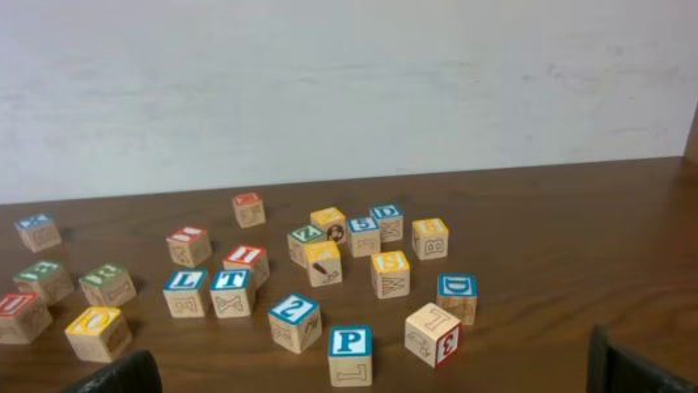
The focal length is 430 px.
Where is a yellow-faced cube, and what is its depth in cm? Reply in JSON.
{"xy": [390, 263], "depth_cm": 38.1}
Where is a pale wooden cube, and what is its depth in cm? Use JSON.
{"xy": [100, 336], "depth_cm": 31.3}
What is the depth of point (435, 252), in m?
0.436
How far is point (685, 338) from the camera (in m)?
0.330
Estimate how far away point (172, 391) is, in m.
0.306
